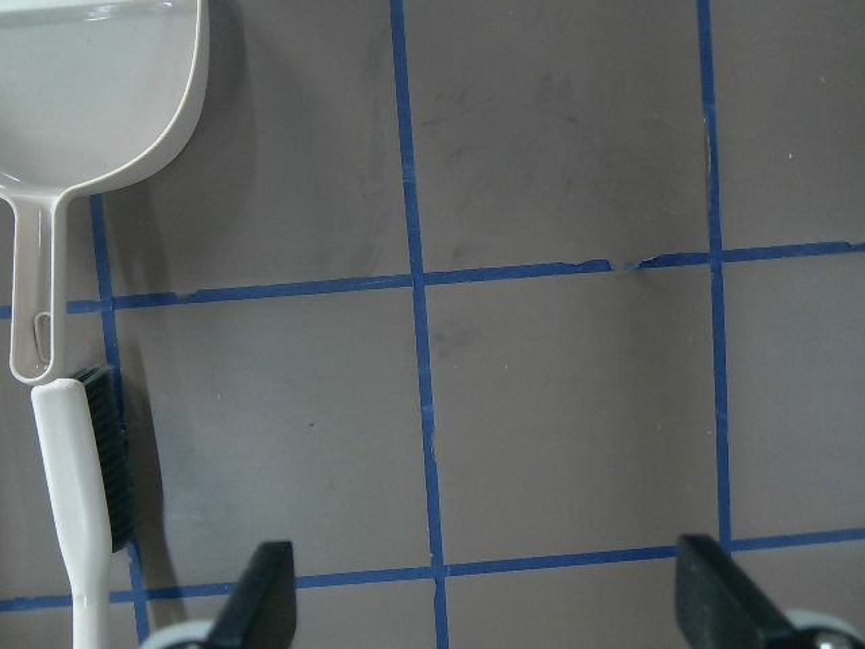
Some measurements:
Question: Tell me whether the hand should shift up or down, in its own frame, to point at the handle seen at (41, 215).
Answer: up

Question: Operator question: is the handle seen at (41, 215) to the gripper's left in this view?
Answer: Yep.

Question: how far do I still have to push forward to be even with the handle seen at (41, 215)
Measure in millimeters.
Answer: 287

